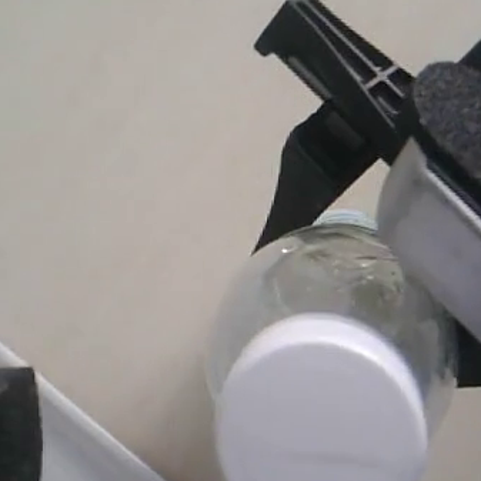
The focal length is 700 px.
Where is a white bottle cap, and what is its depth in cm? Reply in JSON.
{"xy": [320, 404], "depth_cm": 12.7}
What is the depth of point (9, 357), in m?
0.373
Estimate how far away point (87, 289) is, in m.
0.376
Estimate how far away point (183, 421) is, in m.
0.364
